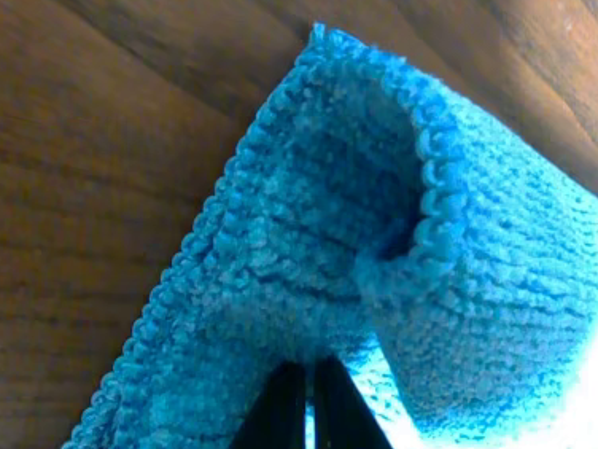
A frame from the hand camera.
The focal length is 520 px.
Where along the depth axis is the spot at pixel x=169, y=183, counting from the camera (mm)? Digits only.
72
How far into the scene is the spot at pixel x=466, y=241, counting from the camera (mm)? Digits only.
76
how far between the spot at pixel x=320, y=234 and the spot at pixel x=466, y=241
I need it in mm. Digits only.
22
